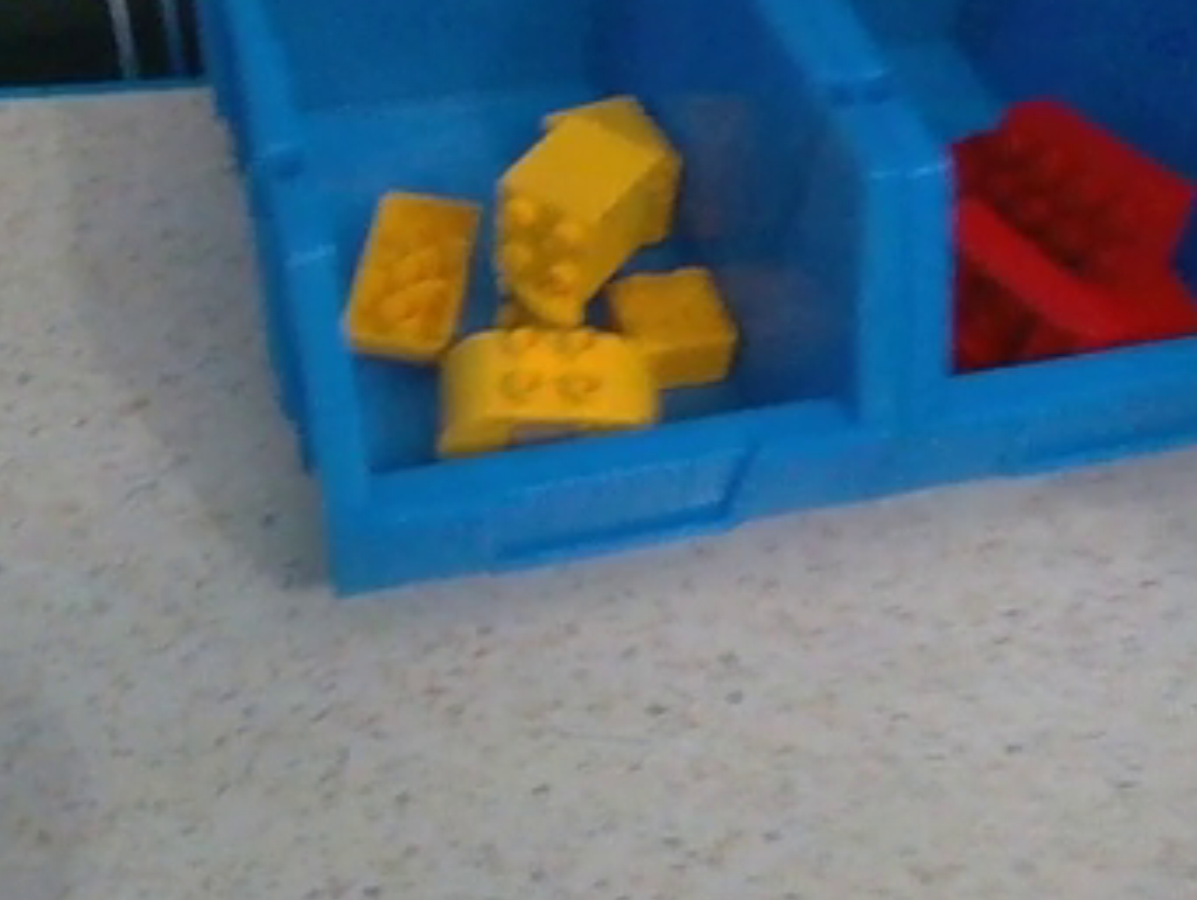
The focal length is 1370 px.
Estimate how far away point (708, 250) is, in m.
0.426
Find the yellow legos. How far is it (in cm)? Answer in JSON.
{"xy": [544, 264], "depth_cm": 39.8}
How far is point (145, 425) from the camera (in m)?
0.417
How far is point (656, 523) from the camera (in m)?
0.368
